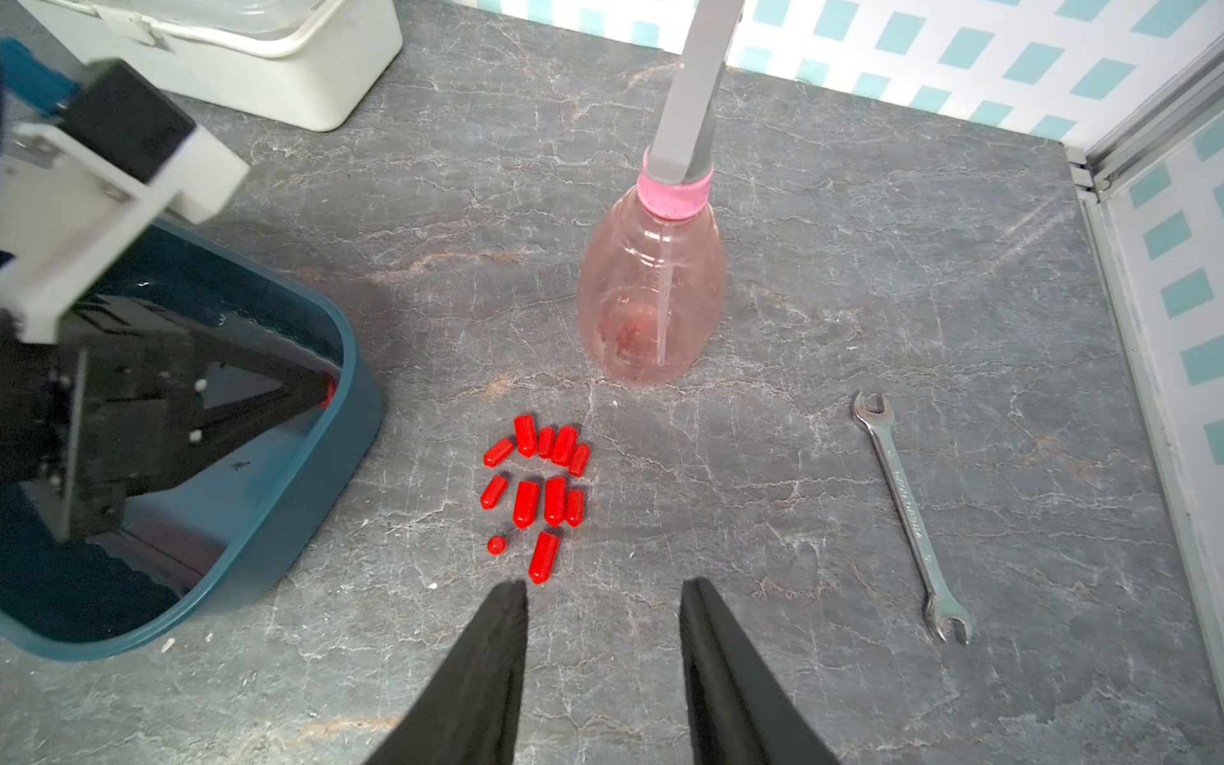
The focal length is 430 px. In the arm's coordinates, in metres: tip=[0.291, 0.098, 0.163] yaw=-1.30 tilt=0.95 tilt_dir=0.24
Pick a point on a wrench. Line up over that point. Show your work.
Wrench: pixel (945, 612)
Where the gripper would land: (591, 614)
Gap right in the picture ≈ 0.194 m
Gap up in the picture ≈ 0.002 m
Picture right, in the arm's axes = (cos(yaw), sin(yaw)) = (cos(-1.30), sin(-1.30)) = (0.267, -0.964)
Picture up, in the arm's axes = (-sin(yaw), cos(yaw)) = (0.964, 0.267)
Move = gap right * picture right + gap up * picture up = 0.194 * (0.267, -0.964) + 0.002 * (0.964, 0.267) = (0.054, -0.186) m
Goal = tip + move = (0.291, 0.098) + (0.054, -0.186) = (0.345, -0.088) m
Distance to move = sqrt(0.054^2 + (-0.186)^2) = 0.194 m
Lined up before moving (within 0.02 m)? 0.194 >= 0.02, so no
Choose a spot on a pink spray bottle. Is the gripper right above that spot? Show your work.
Pink spray bottle: pixel (652, 282)
Where the gripper would land: (591, 614)
Gap right in the picture ≈ 0.025 m
Gap up in the picture ≈ 0.134 m
Picture right, in the arm's axes = (cos(yaw), sin(yaw)) = (cos(-1.30), sin(-1.30)) = (0.267, -0.964)
Picture up, in the arm's axes = (-sin(yaw), cos(yaw)) = (0.964, 0.267)
Move = gap right * picture right + gap up * picture up = 0.025 * (0.267, -0.964) + 0.134 * (0.964, 0.267) = (0.136, 0.012) m
Goal = tip + move = (0.291, 0.098) + (0.136, 0.012) = (0.427, 0.110) m
Distance to move = sqrt(0.136^2 + 0.012^2) = 0.137 m
Lined up (within 0.02 m)? 0.137 >= 0.02, so no
